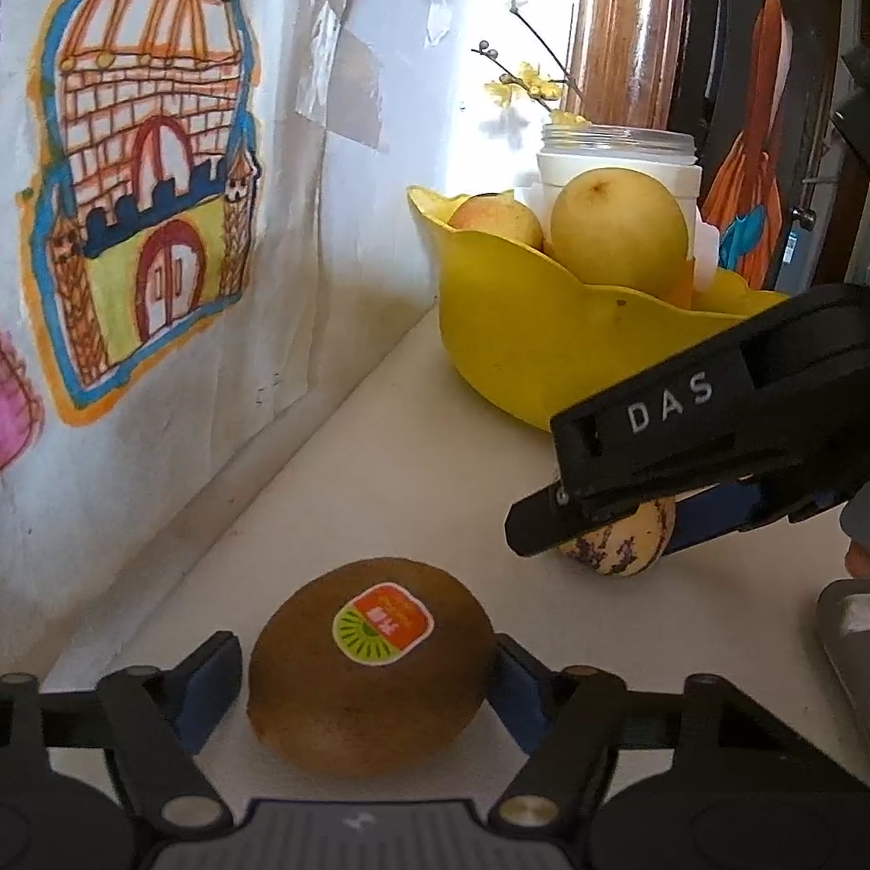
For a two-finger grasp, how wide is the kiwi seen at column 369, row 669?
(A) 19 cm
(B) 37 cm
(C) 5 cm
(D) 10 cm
C

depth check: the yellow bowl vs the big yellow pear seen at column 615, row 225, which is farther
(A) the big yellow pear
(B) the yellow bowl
B

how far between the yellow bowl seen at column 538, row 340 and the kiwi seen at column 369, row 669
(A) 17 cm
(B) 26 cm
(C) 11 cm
A

